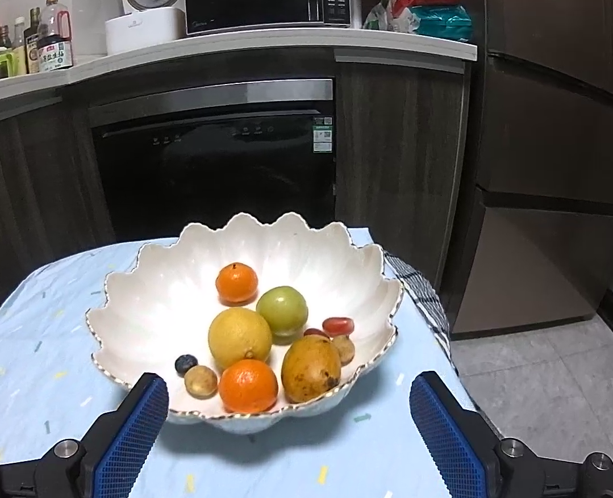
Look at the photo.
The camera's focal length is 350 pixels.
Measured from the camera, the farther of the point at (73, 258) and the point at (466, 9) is the point at (466, 9).
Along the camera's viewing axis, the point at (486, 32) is 61 cm out.
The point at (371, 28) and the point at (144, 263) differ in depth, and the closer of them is the point at (144, 263).
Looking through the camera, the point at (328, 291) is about 38 cm away.
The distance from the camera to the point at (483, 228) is 78 cm.
